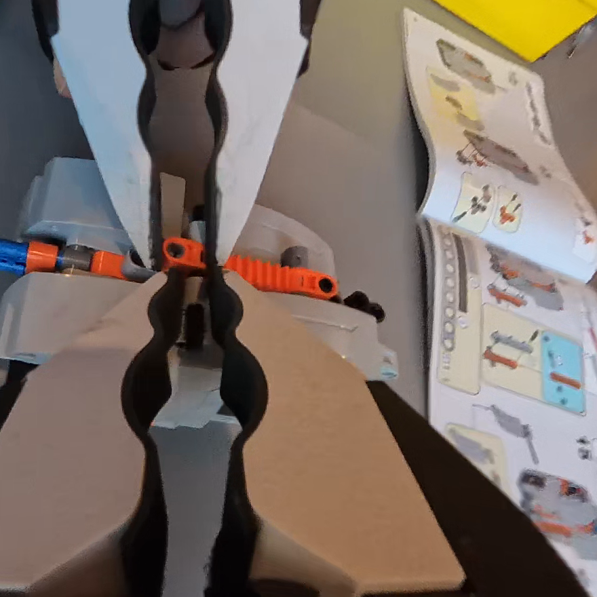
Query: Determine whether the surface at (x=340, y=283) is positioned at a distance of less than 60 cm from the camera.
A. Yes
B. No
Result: A
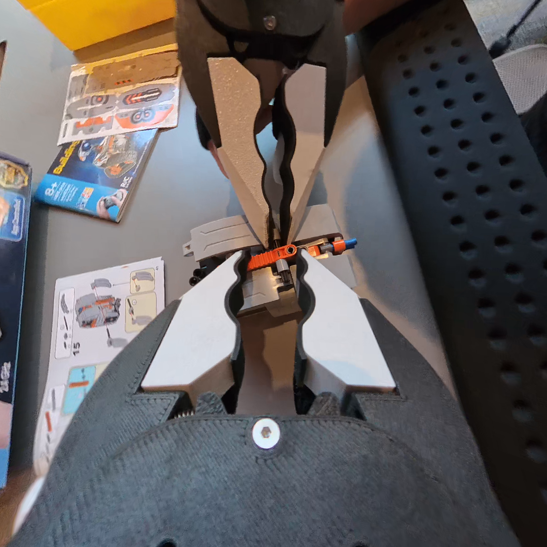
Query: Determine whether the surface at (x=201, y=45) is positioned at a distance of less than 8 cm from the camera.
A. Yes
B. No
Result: B
